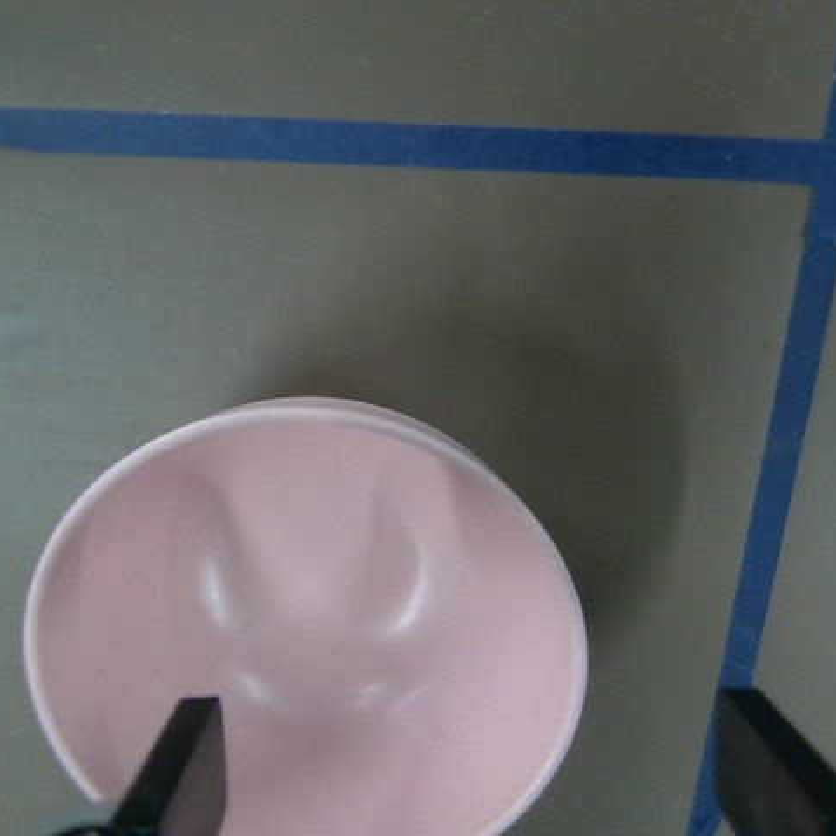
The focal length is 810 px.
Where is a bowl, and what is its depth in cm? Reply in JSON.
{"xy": [309, 561], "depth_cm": 22.0}
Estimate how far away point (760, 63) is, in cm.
18.4
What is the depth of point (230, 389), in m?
0.210
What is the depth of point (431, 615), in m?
0.219
